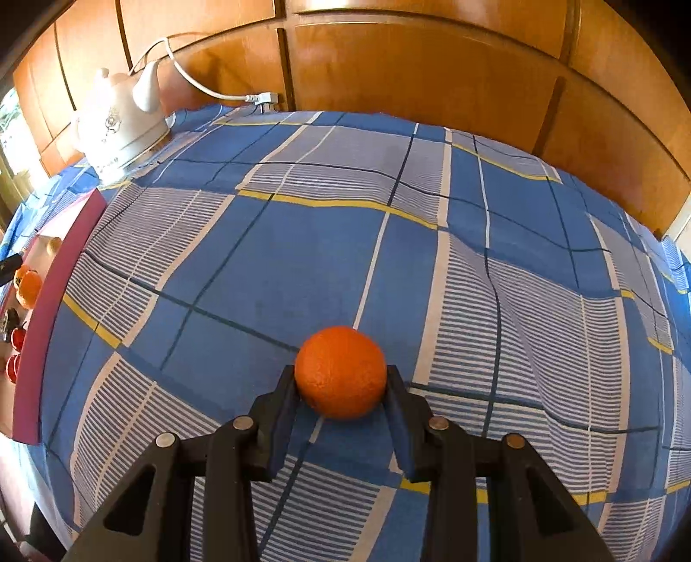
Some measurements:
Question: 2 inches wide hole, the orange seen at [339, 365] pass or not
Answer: Yes.

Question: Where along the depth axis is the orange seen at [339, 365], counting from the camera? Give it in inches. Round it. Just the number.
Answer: 4

